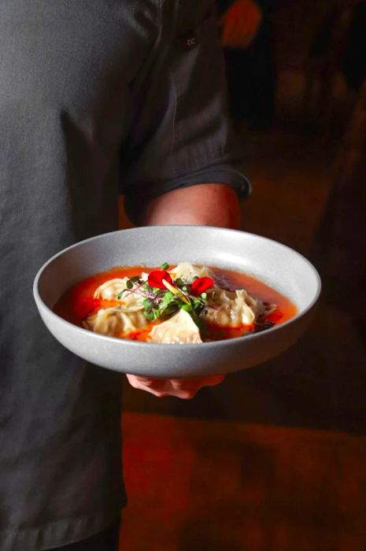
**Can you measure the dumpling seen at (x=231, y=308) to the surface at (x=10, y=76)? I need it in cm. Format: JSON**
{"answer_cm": 28.6}

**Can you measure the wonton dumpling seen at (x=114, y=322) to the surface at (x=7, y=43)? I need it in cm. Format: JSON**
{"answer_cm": 27.6}

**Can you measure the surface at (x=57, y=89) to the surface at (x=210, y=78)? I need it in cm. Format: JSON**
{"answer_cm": 18.5}

